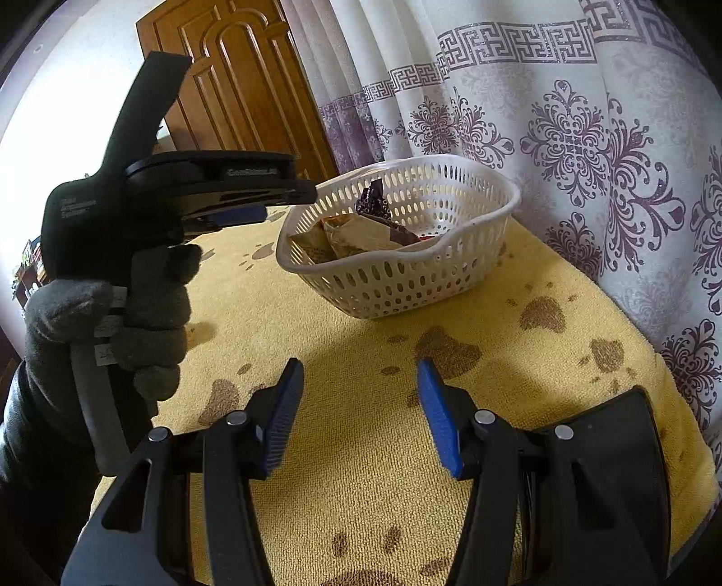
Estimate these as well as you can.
With the basket seen at (397, 289) set to zero depth, the candy seen at (372, 203) sits at 9 centimetres.
The distance between the lens and pixel (463, 249) is 15 centimetres.
Of the two, pixel (213, 274) and pixel (187, 93), the farther is pixel (187, 93).
Ranking pixel (346, 519) and pixel (303, 361) by depth, the farther comes out as pixel (303, 361).
The straight-line distance between the basket seen at (397, 289) and the candy seen at (372, 203) is 12 centimetres.
The straight-line distance between pixel (131, 286) and pixel (463, 249) is 17 centimetres.
Out of pixel (131, 286) and pixel (506, 84), the one further from the camera is pixel (506, 84).
The distance from pixel (303, 361) to pixel (187, 93) is 158 centimetres.
